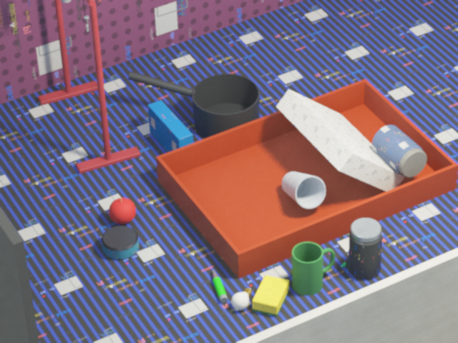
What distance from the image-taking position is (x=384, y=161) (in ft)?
12.095

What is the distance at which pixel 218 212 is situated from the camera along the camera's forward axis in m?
3.662

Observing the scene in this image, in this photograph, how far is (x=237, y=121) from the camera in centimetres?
382.2

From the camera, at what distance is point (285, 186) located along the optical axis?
3658 millimetres

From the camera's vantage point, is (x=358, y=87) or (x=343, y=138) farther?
(x=358, y=87)

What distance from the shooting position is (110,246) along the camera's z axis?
3.535 metres

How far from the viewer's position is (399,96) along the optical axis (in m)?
3.990

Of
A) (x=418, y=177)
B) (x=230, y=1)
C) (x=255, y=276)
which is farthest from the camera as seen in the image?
(x=230, y=1)

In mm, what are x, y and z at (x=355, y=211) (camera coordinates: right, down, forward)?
(291, 92, 3563)

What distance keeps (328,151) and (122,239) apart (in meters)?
0.520

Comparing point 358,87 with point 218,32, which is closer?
point 358,87

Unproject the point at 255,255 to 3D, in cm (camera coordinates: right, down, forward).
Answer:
(6.0, 18.9, 347.5)

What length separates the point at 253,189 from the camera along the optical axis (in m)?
3.721

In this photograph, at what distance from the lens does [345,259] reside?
3530 mm

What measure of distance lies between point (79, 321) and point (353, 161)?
72.5cm

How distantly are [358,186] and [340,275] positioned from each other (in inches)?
12.21

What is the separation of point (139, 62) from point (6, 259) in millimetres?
1319
